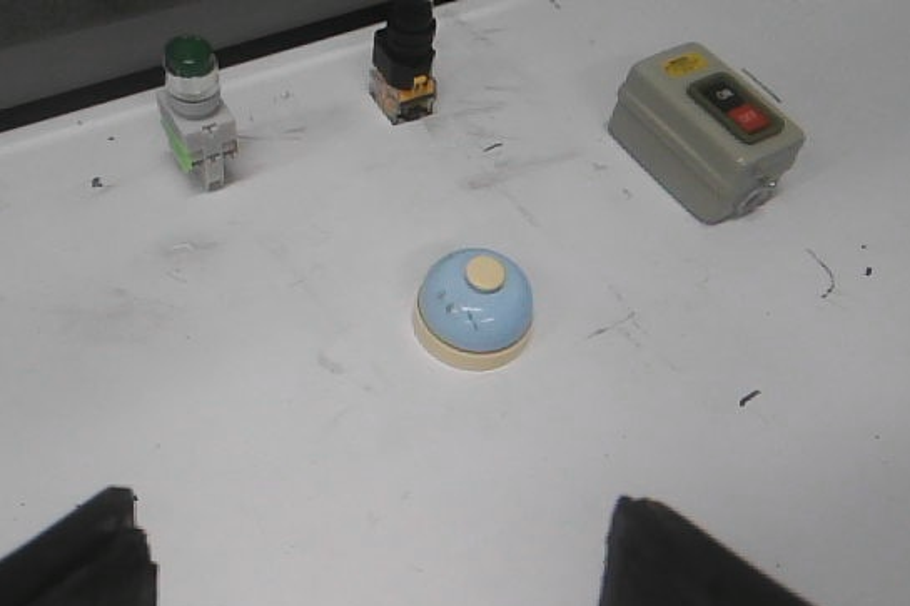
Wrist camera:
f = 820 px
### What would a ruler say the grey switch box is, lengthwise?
10.9 cm.

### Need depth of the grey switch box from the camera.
46.0 cm.

